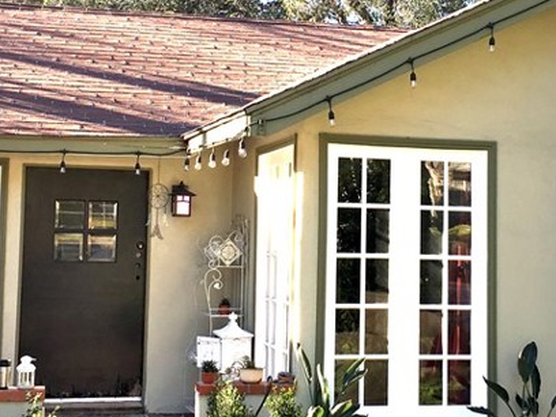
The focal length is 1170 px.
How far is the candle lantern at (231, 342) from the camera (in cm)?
789.1
